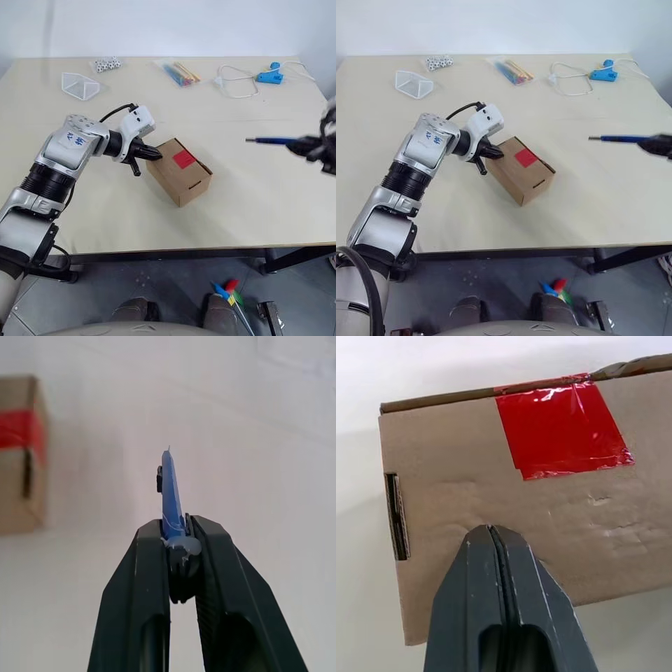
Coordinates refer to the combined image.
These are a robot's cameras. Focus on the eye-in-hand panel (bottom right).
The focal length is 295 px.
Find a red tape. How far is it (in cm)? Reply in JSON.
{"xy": [559, 429], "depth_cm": 11.8}
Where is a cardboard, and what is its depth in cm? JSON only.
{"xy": [543, 506], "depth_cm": 10.6}
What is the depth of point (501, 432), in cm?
11.7
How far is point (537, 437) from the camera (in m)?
0.116
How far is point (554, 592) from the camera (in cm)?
6.5
